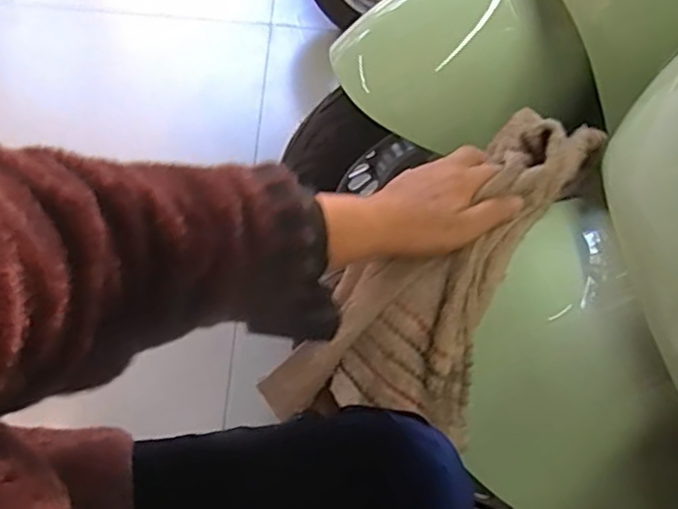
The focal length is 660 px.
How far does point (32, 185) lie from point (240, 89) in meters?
1.16

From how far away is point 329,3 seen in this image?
1.39m

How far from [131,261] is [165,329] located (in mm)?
63

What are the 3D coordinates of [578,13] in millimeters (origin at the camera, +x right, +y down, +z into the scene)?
(262, -264, 722)

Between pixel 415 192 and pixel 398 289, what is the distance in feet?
0.26

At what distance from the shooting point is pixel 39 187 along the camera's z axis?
30.6cm

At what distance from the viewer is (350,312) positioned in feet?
1.77

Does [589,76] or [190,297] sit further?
[589,76]

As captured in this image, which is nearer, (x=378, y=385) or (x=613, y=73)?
(x=378, y=385)

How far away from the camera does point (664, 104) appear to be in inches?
19.04

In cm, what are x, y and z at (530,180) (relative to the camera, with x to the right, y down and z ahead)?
(14.8, -5.7, 51.0)

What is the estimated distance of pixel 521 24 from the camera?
0.74 meters

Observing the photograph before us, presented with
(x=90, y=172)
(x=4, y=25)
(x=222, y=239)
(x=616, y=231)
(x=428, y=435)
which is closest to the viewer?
(x=90, y=172)

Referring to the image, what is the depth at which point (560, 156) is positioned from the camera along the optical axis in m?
0.51

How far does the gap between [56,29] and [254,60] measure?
423mm

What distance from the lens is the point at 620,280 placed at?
50.0 centimetres

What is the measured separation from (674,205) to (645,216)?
0.069ft

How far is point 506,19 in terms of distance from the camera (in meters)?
0.74

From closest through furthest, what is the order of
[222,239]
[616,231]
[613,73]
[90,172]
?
[90,172], [222,239], [616,231], [613,73]

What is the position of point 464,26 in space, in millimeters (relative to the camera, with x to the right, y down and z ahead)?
(140, -256, 739)

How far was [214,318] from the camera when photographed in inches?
16.34

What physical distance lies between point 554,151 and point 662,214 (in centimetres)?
9.1
